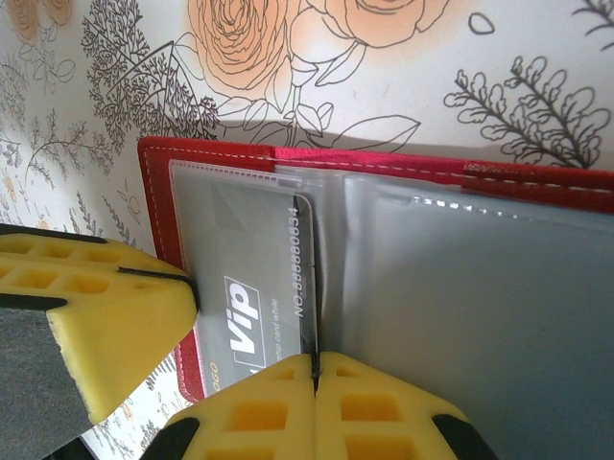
The camera is separated from the surface at x=550, y=115 by 6 cm.
The camera is separated from the surface at x=476, y=103 by 6 cm.
The camera is separated from the surface at x=148, y=255 by 13 cm.
